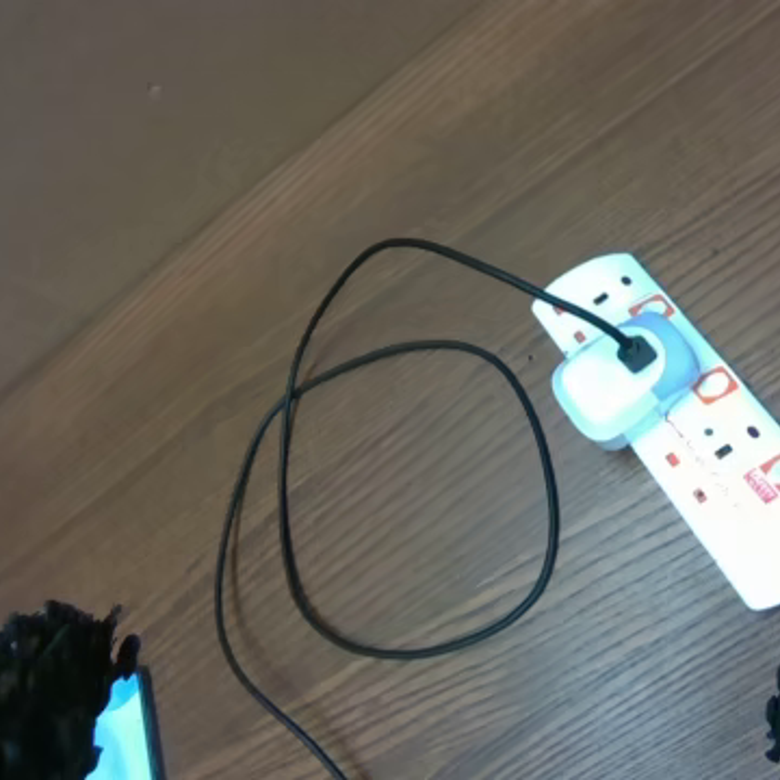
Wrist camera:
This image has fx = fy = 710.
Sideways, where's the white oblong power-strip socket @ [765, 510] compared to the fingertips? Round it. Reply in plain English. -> Approximately 15 cm right.
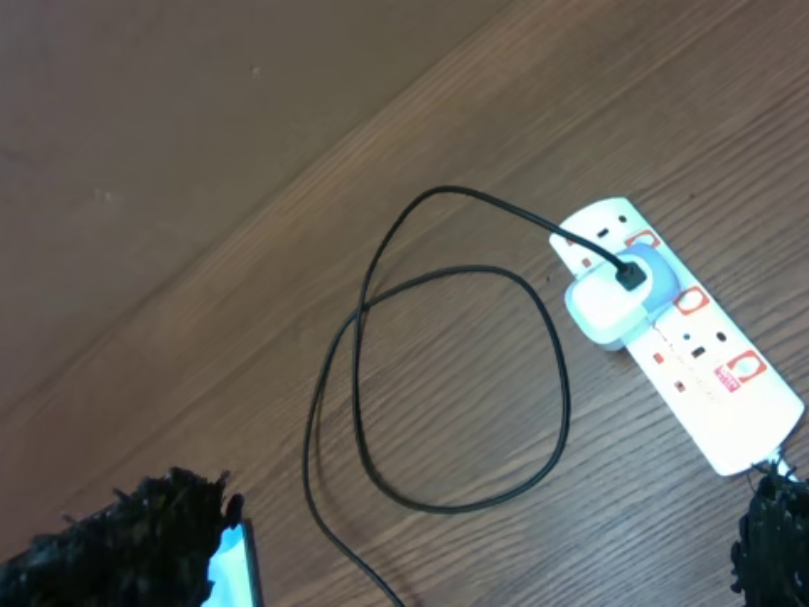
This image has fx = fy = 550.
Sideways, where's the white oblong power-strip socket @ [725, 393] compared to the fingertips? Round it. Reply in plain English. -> Approximately 14 cm right.
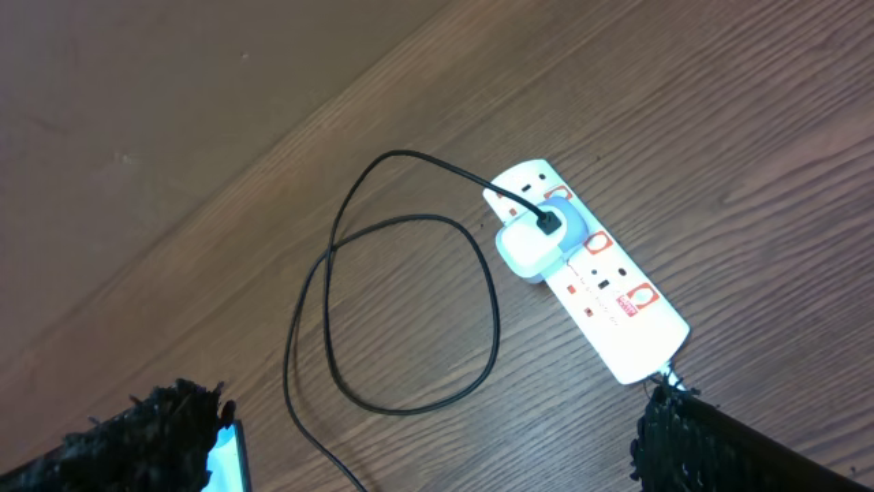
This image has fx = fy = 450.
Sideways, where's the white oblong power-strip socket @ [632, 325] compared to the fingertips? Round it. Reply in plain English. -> Approximately 15 cm right.
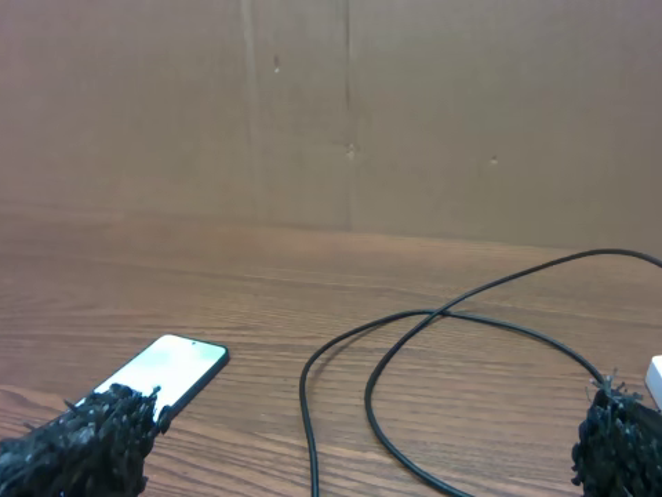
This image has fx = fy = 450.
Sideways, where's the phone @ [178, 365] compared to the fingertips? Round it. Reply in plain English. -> Approximately 17 cm left.
